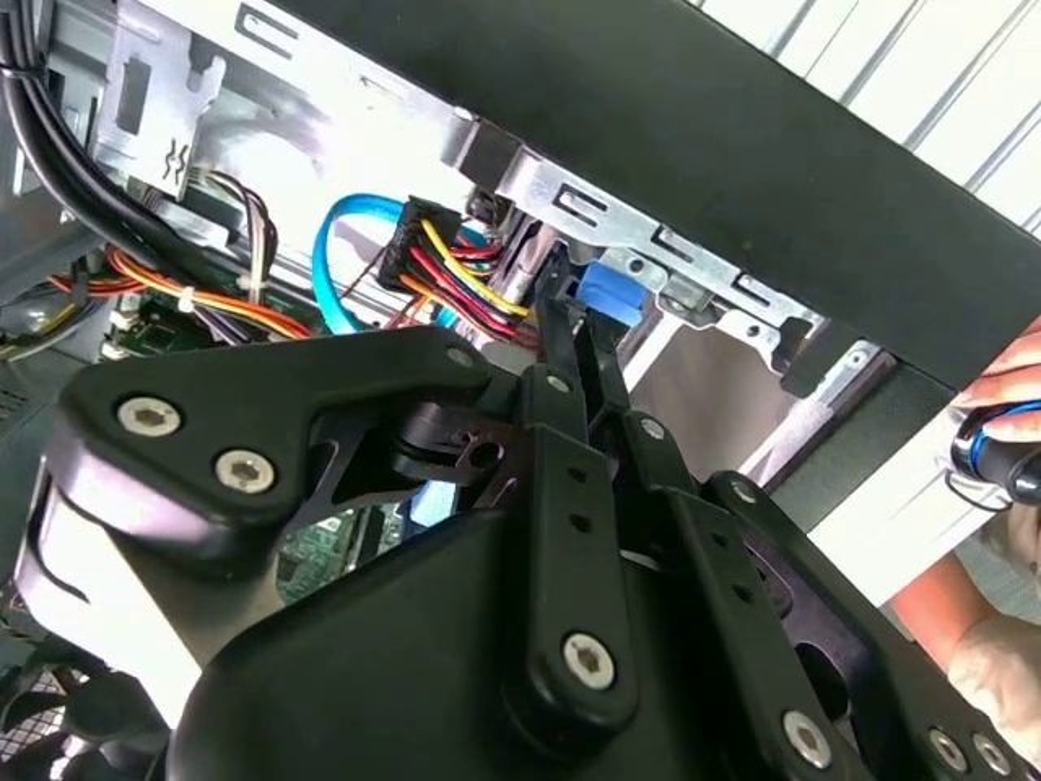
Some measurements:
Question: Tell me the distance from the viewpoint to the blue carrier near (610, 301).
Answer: Roughly 155 mm.

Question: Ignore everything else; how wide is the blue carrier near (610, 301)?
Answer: Roughly 11 mm.

